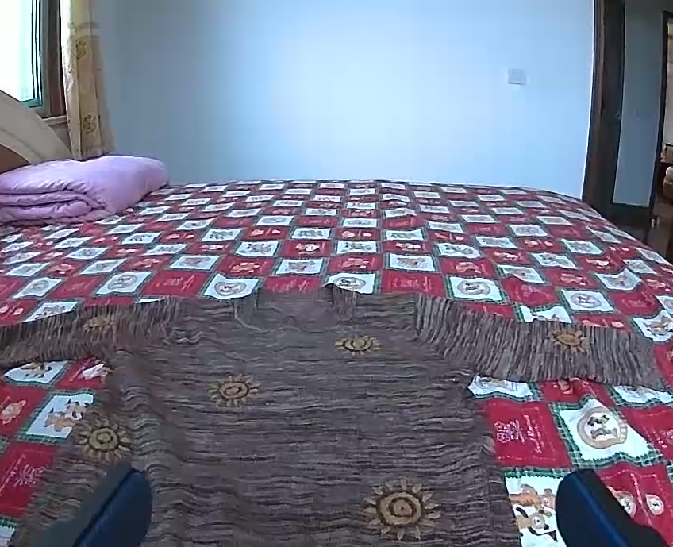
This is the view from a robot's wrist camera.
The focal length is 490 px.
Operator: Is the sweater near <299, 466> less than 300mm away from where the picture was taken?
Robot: No.
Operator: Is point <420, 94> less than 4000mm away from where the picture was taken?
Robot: Yes.
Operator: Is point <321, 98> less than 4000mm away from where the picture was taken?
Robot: Yes.
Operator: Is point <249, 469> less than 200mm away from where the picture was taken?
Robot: No.
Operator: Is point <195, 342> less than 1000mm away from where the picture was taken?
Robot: Yes.
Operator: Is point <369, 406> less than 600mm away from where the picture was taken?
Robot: Yes.
